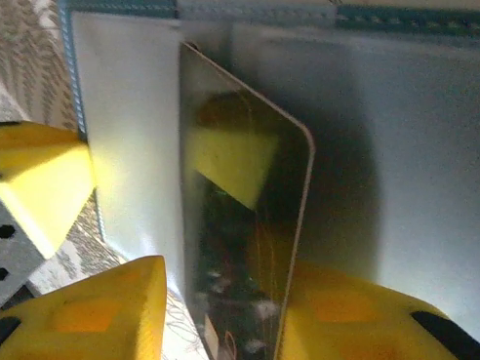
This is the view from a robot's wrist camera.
[request] How far are the fingers' ends from the dark glossy credit card near <245, 217>?
[reply] 0.019 m.
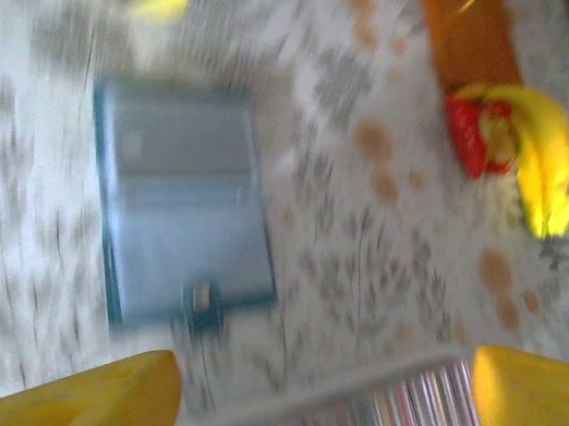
[request] How far are the fingers' ends from the cards near <406, 424>?
[reply] 0.195 m.
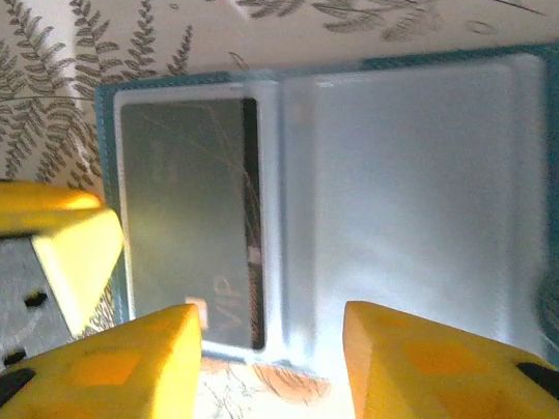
[request] How far are the fingers' ends from the dark grey card near <192, 222>?
[reply] 0.062 m.
